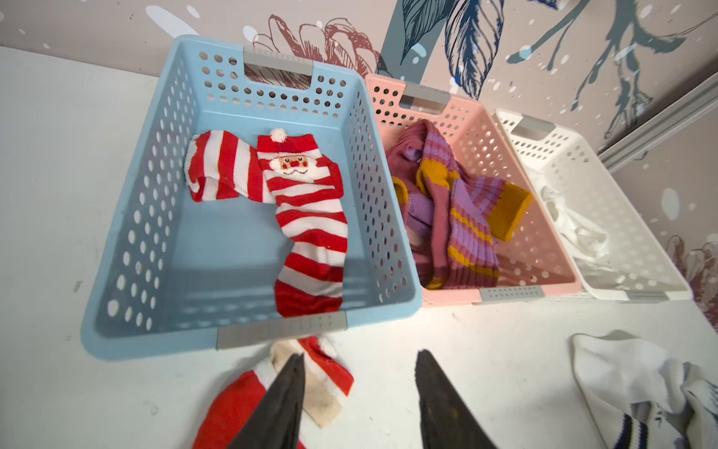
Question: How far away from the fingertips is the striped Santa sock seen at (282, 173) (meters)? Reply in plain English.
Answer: Estimated at 0.245 metres.

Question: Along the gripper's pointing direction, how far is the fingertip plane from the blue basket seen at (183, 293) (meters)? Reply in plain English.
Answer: 0.109 metres.

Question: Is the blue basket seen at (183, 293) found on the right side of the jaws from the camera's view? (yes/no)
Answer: No

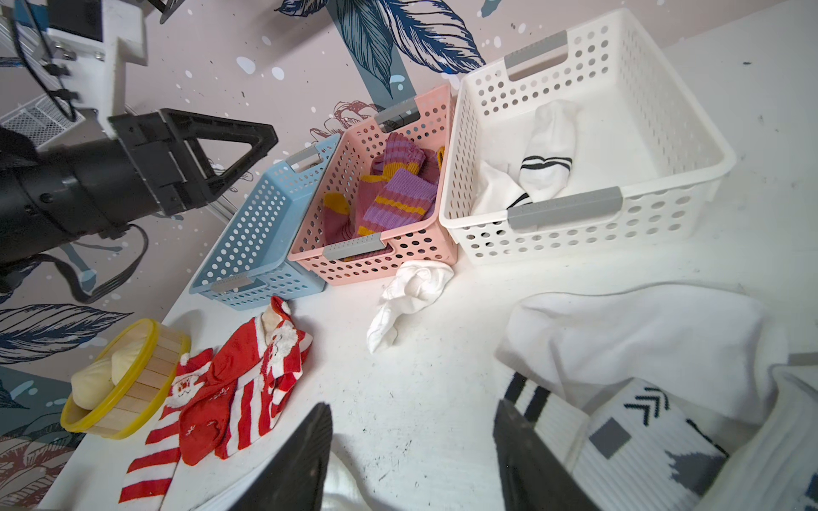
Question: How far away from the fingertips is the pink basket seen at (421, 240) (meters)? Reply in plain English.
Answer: Estimated at 0.222 metres.

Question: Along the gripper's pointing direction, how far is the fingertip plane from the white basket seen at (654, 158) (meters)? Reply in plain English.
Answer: 0.247 metres.

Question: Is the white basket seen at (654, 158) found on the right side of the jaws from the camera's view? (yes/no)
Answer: Yes

